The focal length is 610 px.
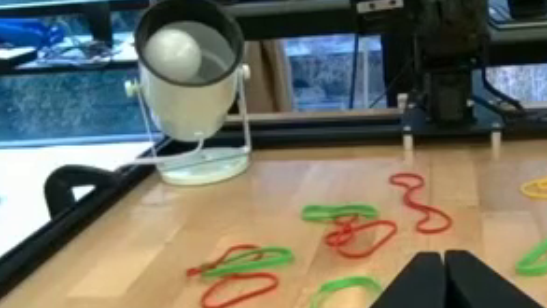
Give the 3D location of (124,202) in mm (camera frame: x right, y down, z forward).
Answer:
(-157, 53, 681)

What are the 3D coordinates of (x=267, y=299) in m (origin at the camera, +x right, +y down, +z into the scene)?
(-0.003, 0.108, 0.451)

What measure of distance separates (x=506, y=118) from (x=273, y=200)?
0.321m

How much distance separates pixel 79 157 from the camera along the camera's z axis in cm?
374.4

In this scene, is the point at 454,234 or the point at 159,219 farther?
the point at 159,219

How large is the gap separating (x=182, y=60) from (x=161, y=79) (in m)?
0.034

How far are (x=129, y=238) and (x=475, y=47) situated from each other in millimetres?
427

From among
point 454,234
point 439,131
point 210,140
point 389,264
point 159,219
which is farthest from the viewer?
point 210,140

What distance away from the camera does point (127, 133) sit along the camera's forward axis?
385.9 centimetres

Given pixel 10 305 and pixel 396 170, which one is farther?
pixel 396 170

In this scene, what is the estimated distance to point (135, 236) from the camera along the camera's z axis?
0.592 m

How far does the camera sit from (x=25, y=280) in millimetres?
535

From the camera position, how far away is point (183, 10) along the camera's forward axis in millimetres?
673

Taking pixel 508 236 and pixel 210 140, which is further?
pixel 210 140

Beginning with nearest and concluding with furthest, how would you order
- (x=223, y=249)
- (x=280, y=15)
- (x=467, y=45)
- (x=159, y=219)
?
(x=223, y=249), (x=159, y=219), (x=467, y=45), (x=280, y=15)

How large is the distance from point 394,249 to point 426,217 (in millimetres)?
67

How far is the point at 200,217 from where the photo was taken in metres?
0.615

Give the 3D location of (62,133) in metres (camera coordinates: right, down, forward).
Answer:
(-1.250, -0.119, 3.903)

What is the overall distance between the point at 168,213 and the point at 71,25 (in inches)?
93.62

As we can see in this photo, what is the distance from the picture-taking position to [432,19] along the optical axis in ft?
1.678

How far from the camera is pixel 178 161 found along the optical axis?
29.28 inches

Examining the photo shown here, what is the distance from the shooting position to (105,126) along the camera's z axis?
151.52 inches

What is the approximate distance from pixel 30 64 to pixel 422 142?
5.831 ft
